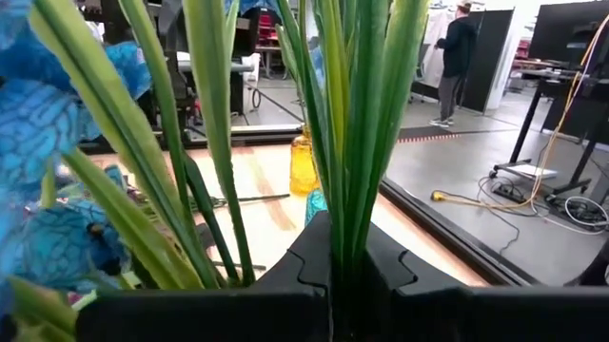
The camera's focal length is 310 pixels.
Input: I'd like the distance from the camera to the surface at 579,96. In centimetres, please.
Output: about 227.9 centimetres
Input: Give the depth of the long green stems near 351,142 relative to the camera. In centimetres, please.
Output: about 7.7 centimetres
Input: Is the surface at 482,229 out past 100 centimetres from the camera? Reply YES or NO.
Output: YES
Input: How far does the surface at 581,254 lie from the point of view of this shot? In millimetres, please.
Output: about 2027 millimetres
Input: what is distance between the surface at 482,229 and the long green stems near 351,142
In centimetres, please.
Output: about 252.9 centimetres
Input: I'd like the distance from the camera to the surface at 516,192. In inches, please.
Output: about 109.1 inches
